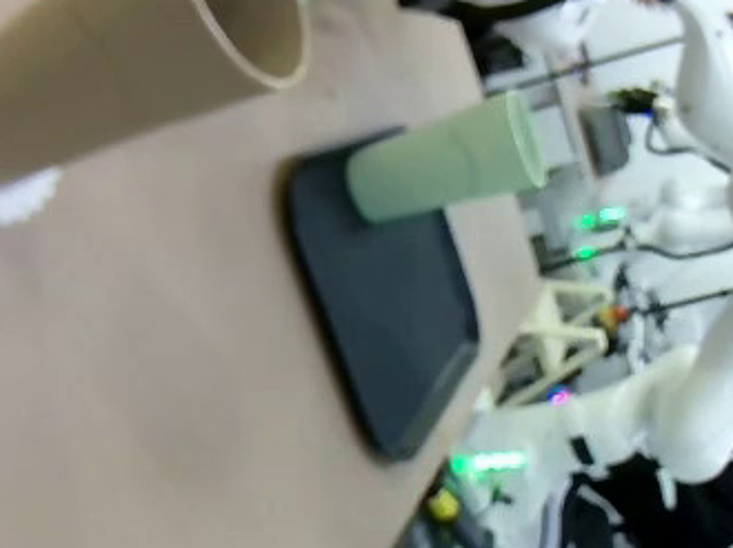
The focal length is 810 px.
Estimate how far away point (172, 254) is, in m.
0.456
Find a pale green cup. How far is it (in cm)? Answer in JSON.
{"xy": [476, 151], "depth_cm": 64.3}
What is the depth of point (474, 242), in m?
1.001
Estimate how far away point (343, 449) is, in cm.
59.9
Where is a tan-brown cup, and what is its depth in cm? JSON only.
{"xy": [181, 23], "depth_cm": 24.6}
